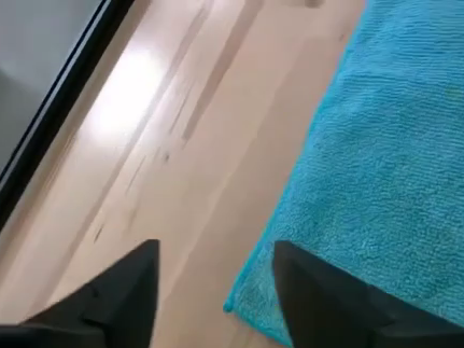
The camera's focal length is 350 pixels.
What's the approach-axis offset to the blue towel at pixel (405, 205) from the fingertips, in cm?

6.0 cm

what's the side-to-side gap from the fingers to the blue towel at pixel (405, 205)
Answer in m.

right 0.093 m

